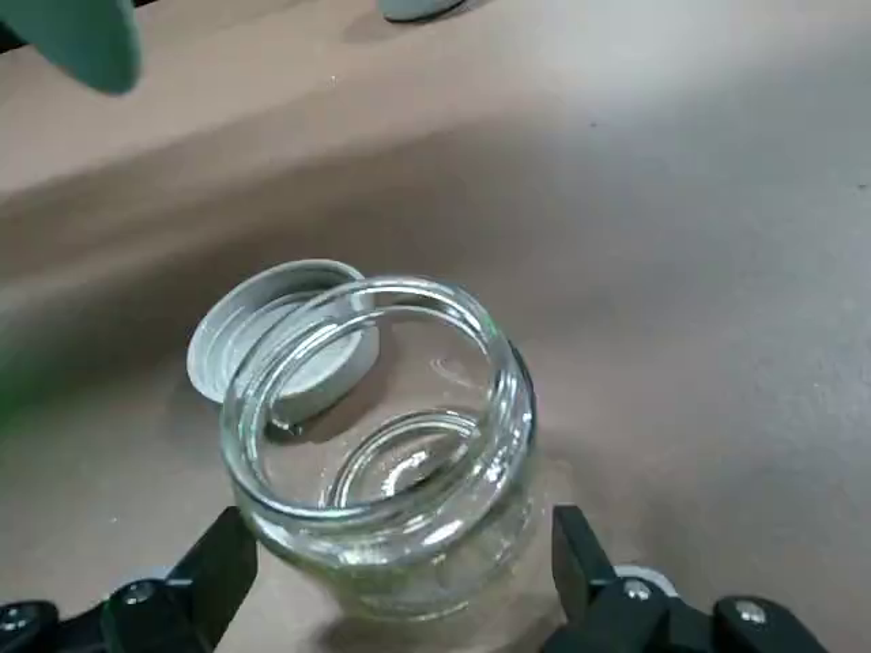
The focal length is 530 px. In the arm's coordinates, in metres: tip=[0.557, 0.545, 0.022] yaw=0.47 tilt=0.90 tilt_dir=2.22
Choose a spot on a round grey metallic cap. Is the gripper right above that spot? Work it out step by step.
Round grey metallic cap: pixel (225, 340)
Going straight down, the gripper lands at: (425, 541)
Gap right in the picture ≈ -0.096 m
Gap up in the picture ≈ 0.098 m
Picture right, in the arm's axes = (cos(yaw), sin(yaw)) = (cos(0.47), sin(0.47)) = (0.892, 0.453)
Picture up, in the arm's axes = (-sin(yaw), cos(yaw)) = (-0.453, 0.892)
Move = gap right × picture right + gap up × picture up = -0.096 × (0.892, 0.453) + 0.098 × (-0.453, 0.892) = (-0.130, 0.044) m
Target = tip + move = (0.557, 0.545) + (-0.130, 0.044) = (0.427, 0.589) m
Distance to move = √((-0.130)² + 0.044²) = 0.137 m
Lined up (within 0.02 m)? 0.137 ≥ 0.02, so no
